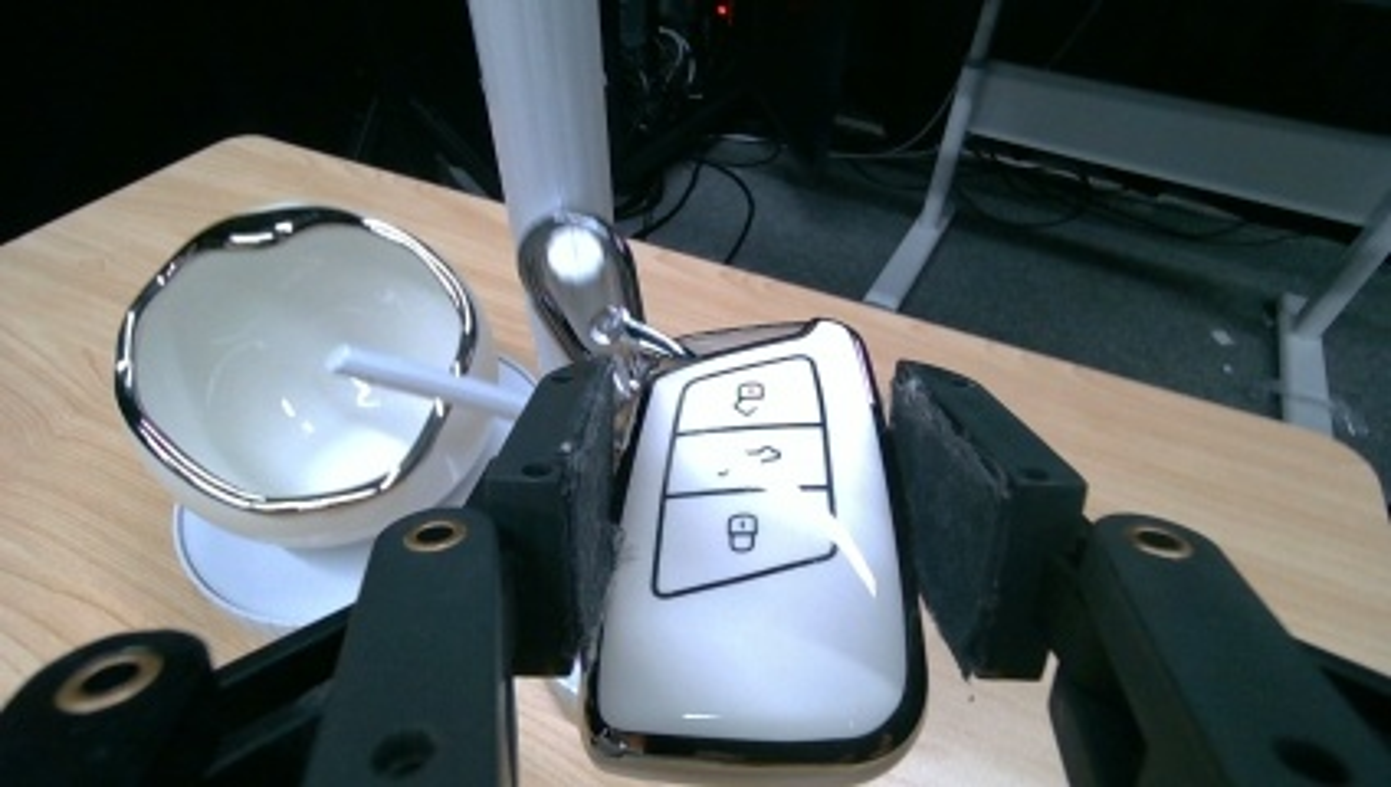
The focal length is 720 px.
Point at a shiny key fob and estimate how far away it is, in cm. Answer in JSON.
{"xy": [756, 677], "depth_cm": 8.0}
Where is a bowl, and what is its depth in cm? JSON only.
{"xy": [296, 450], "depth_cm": 30.6}
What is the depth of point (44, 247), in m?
0.477
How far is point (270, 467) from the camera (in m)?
0.293
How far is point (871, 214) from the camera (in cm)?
172.5
